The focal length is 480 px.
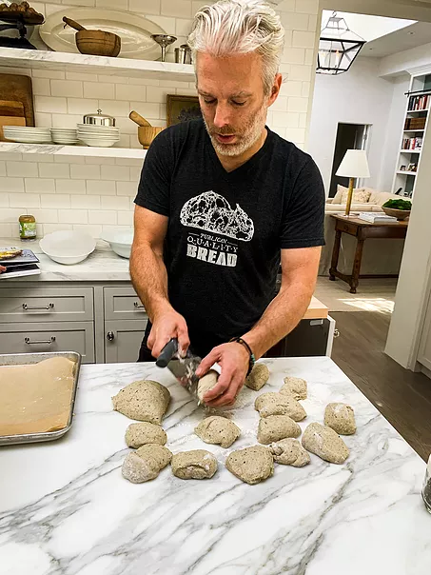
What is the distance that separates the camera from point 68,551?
75cm

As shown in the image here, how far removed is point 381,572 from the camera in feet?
2.44

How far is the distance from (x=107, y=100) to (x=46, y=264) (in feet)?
3.44

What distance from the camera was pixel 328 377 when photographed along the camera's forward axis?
1326 mm

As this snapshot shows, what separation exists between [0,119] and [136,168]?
2.55 ft

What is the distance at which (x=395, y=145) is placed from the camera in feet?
28.8

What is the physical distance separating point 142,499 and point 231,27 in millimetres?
1028

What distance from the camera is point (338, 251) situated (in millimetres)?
5715

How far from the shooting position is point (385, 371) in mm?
3488

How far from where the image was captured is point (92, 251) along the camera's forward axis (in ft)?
8.79

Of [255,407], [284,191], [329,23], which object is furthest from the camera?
[329,23]

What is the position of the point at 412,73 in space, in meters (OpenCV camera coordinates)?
(3.29, -3.57, 7.99)

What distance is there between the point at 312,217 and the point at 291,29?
193 centimetres

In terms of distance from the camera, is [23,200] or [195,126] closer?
[195,126]

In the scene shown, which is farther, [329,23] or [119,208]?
[329,23]

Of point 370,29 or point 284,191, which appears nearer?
point 284,191

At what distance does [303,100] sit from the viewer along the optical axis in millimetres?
2947

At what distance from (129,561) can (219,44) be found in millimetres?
1074

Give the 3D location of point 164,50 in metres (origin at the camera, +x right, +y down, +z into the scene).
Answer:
(-0.28, -1.27, 2.56)

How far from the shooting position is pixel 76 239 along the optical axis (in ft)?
9.13

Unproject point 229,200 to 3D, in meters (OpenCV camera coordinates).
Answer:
(0.04, -0.26, 1.41)

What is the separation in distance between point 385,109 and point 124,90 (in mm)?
7397

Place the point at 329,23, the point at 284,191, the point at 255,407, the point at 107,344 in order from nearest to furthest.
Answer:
the point at 255,407 → the point at 284,191 → the point at 107,344 → the point at 329,23
